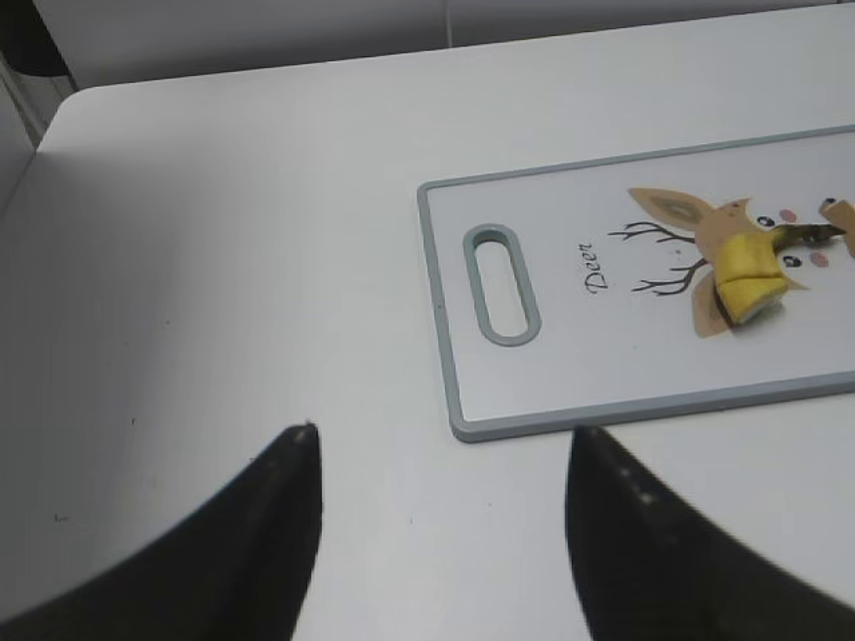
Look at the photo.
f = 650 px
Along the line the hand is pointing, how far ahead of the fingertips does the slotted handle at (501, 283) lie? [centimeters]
32.6

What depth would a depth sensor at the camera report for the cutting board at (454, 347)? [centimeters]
41.8

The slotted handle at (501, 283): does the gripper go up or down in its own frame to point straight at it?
down

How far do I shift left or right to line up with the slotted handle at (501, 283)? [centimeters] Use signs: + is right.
4.4

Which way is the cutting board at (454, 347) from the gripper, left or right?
right

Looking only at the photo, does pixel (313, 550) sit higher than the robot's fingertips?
no

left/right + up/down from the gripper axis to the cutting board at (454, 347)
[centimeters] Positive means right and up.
1.1, -10.3

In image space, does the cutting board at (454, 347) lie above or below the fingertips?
above

